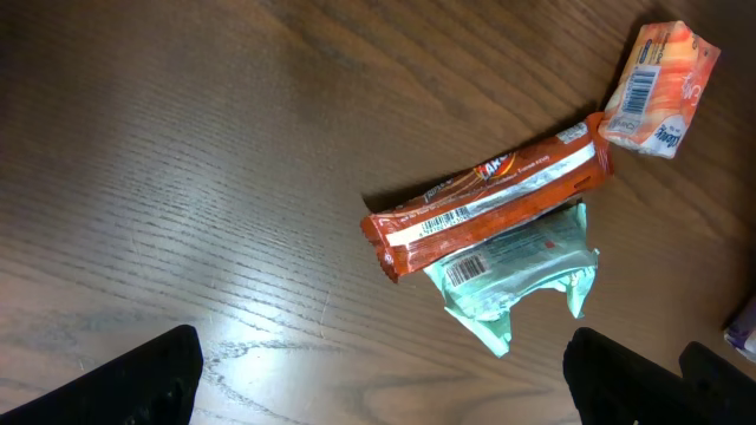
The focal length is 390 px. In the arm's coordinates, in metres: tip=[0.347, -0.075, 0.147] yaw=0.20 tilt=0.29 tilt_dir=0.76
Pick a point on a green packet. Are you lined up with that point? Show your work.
Green packet: at (536, 257)
Spot straight below the gripper: (317, 195)
Offset right in the picture ≈ 0.133 m
Offset up in the picture ≈ -0.038 m
Picture right, in the arm's axes = (cos(yaw), sin(yaw)) = (cos(0.20), sin(0.20)) = (0.980, 0.199)
Picture up, in the arm's axes = (-sin(yaw), cos(yaw)) = (-0.199, 0.980)
Move = offset right * picture right + offset up * picture up = 0.133 * (0.980, 0.199) + (-0.038) * (-0.199, 0.980) = (0.138, -0.011) m
New position = tip + move = (0.347, -0.075) + (0.138, -0.011) = (0.485, -0.086) m
Distance to move = sqrt(0.138^2 + (-0.011)^2) = 0.138 m
Lined up (within 0.02 m)? 0.138 >= 0.02, so no
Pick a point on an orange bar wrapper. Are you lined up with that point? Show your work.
Orange bar wrapper: at (515, 187)
Spot straight below the gripper: (317, 195)
Offset right in the picture ≈ 0.122 m
Offset up in the picture ≈ 0.005 m
Picture right, in the arm's axes = (cos(yaw), sin(yaw)) = (cos(0.20), sin(0.20)) = (0.980, 0.199)
Picture up, in the arm's axes = (-sin(yaw), cos(yaw)) = (-0.199, 0.980)
Move = offset right * picture right + offset up * picture up = 0.122 * (0.980, 0.199) + 0.005 * (-0.199, 0.980) = (0.119, 0.029) m
New position = tip + move = (0.347, -0.075) + (0.119, 0.029) = (0.466, -0.046) m
Distance to move = sqrt(0.119^2 + 0.029^2) = 0.122 m
Lined up (within 0.02 m)? 0.122 >= 0.02, so no
